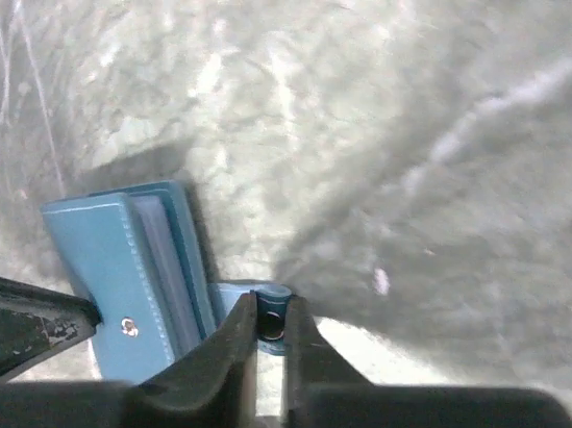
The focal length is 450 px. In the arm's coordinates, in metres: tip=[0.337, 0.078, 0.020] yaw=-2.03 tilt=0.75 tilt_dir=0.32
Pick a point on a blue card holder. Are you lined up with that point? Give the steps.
Blue card holder: pixel (123, 229)
Spot straight below the gripper: (290, 294)
Gap right in the image ≈ -0.050 m
Gap up in the image ≈ 0.022 m
Image right, in the arm's axes = (cos(yaw), sin(yaw)) = (cos(-2.03), sin(-2.03)) = (-0.443, -0.896)
Image up, in the arm's axes = (-sin(yaw), cos(yaw)) = (0.896, -0.443)
Move = gap right × image right + gap up × image up = -0.050 × (-0.443, -0.896) + 0.022 × (0.896, -0.443) = (0.042, 0.035) m
Target = tip + move = (0.337, 0.078) + (0.042, 0.035) = (0.379, 0.113) m
Length of the move = √(0.042² + 0.035²) = 0.055 m
Lined up (within 0.02 m)? 0.055 ≥ 0.02, so no
